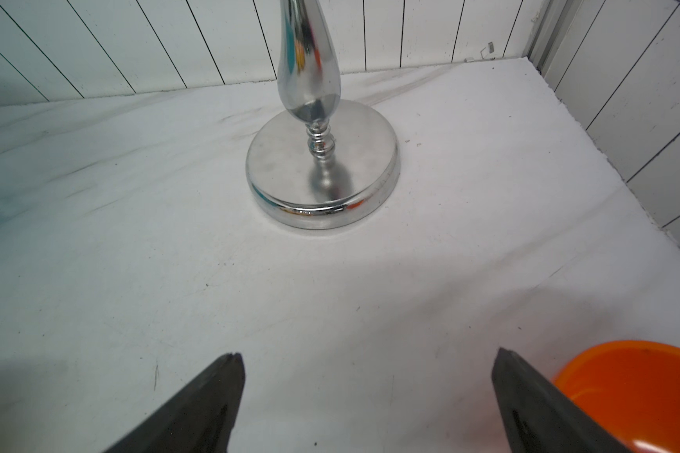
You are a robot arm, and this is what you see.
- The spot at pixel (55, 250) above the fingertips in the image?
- yes
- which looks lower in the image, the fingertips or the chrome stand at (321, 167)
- the fingertips
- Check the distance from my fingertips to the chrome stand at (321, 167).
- 16.9 centimeters
